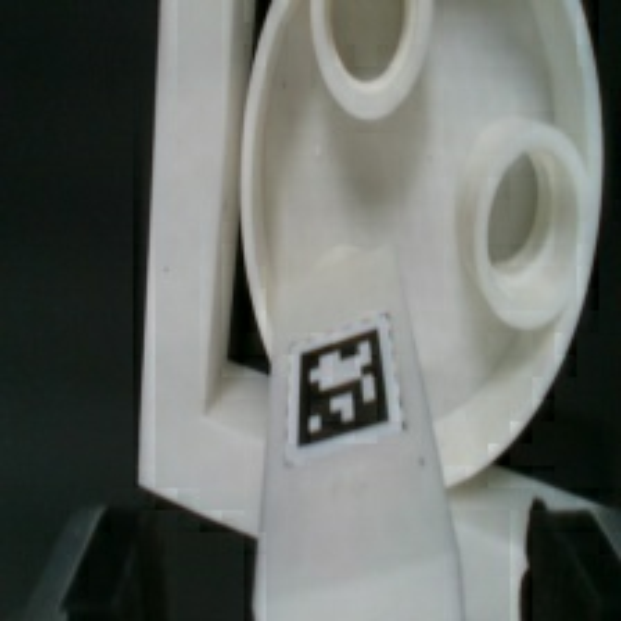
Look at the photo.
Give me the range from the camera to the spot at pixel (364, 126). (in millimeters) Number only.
143

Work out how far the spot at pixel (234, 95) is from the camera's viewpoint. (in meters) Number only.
0.132

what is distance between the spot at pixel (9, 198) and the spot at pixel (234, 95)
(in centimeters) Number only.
9.7

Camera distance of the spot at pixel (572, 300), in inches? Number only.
5.1

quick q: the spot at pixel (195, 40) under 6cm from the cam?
no

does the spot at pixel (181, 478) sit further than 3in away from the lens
yes

